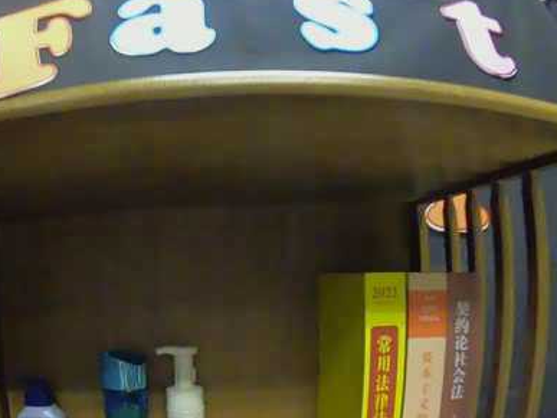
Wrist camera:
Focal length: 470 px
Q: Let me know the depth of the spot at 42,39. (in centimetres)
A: Close to 91.1 cm.
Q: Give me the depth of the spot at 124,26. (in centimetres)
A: The camera is 89.0 cm from the spot at 124,26.
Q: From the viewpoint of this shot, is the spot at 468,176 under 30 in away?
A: Yes.
